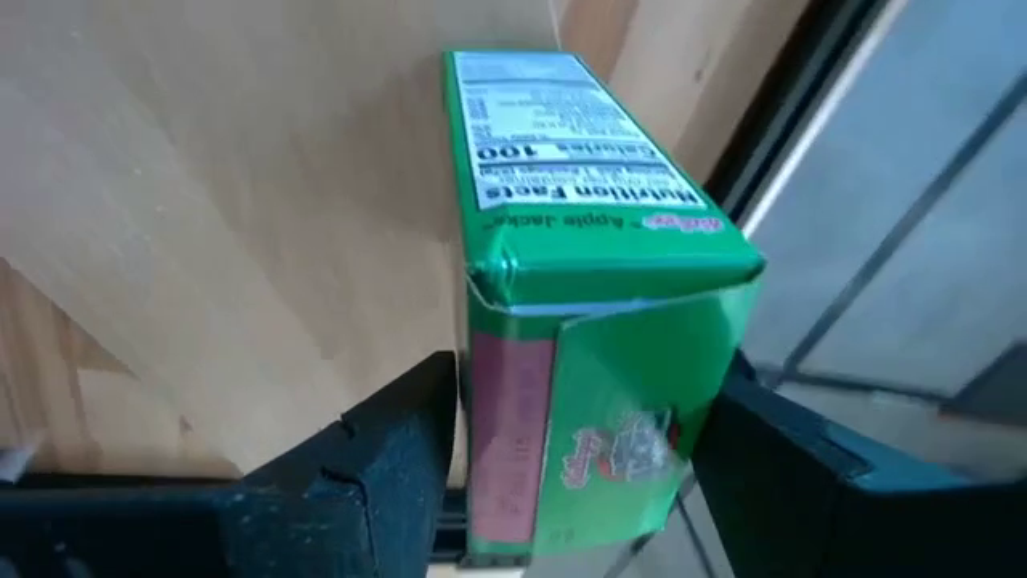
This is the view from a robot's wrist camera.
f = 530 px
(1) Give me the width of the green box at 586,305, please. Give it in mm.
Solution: 38 mm.
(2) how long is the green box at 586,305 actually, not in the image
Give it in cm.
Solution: 10.1 cm.
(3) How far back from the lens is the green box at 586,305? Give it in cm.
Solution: 6.9 cm.
